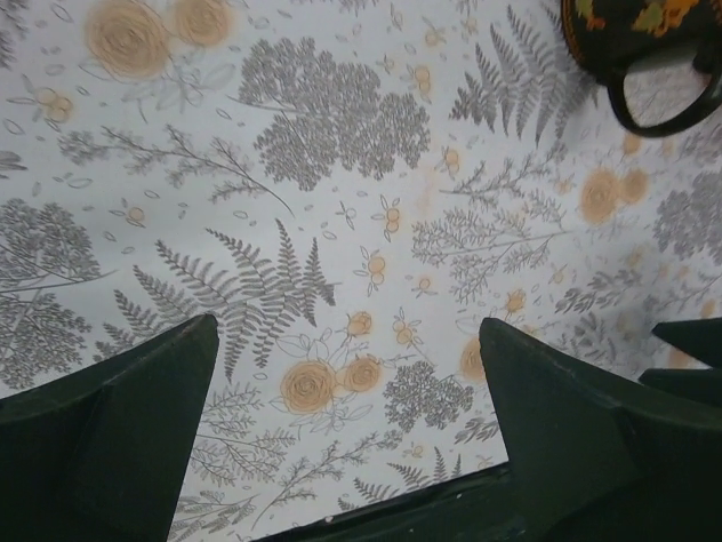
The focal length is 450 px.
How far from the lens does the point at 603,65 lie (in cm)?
33.2

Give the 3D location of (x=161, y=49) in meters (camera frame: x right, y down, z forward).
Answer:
(-0.109, -0.121, 0.242)

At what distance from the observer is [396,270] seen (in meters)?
0.33

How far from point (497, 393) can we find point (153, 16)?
253mm

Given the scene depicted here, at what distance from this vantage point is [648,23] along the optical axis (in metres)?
0.28

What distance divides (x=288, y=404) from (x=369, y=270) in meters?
0.11

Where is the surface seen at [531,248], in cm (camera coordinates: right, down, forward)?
(14.0, -1.8, 36.8)

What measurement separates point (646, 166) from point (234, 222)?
35.9 cm

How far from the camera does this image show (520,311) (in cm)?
37.7

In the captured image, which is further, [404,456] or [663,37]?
[404,456]

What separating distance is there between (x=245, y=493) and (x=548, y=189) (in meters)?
0.33

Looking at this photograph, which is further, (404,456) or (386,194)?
(404,456)

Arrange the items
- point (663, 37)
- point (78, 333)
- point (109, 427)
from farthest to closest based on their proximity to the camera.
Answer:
point (663, 37)
point (78, 333)
point (109, 427)

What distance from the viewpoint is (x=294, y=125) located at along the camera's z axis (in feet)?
0.91

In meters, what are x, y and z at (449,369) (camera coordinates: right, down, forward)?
(0.071, 0.079, 0.361)

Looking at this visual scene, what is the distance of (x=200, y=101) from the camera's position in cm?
25.4

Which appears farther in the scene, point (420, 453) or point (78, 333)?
point (420, 453)

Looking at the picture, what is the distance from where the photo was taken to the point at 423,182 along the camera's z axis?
319mm

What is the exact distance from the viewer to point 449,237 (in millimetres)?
336

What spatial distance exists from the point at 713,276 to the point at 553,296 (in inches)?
8.55

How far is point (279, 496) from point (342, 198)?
8.68 inches

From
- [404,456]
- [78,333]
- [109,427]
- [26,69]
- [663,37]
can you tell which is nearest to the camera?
[109,427]

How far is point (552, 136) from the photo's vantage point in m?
0.35
